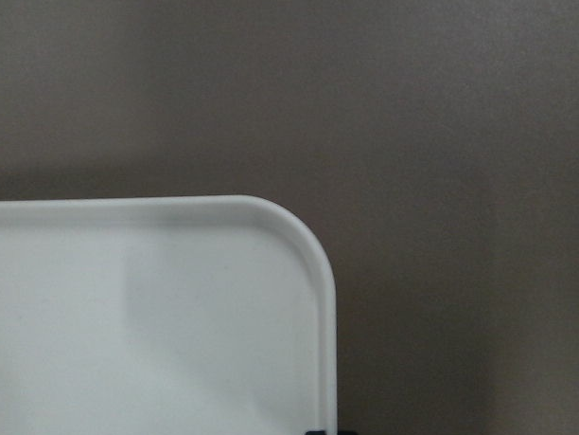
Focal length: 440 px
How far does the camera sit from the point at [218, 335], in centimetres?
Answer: 19.0 cm.
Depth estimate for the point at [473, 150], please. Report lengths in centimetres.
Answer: 18.8 cm.
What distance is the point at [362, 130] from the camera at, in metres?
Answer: 0.198 m.
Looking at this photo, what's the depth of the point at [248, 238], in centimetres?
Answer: 19.4 cm.
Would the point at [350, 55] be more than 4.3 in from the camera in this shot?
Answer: Yep.
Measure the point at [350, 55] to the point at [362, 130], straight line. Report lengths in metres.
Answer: 0.035 m.
